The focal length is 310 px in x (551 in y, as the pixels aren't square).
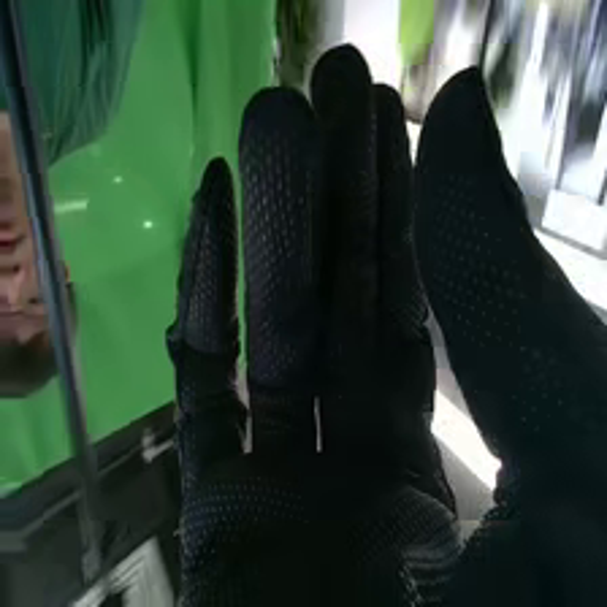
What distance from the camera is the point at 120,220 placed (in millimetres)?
1021

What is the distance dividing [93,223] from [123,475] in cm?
146.1

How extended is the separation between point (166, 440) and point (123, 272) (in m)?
1.327

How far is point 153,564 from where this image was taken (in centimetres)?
175.0

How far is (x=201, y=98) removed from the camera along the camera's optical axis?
1054mm

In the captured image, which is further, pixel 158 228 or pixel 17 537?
pixel 17 537

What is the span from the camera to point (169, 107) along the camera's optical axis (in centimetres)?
99.4

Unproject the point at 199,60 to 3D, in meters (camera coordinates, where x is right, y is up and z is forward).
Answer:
(-0.361, 0.455, 1.024)

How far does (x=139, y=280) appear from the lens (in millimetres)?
1117

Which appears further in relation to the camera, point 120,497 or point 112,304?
point 120,497

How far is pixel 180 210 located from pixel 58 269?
879 mm

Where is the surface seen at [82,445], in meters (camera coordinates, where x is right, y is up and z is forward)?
(-0.248, -0.090, 0.336)

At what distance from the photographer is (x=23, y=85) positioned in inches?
9.51

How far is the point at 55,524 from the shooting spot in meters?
1.851

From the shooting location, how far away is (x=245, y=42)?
42.50 inches

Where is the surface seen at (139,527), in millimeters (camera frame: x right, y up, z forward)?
(-1048, -797, 1906)

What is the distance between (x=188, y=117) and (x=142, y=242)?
11.73 inches

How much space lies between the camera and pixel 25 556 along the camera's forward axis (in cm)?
172.7

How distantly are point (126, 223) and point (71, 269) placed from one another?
182 mm

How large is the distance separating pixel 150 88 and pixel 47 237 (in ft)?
2.612
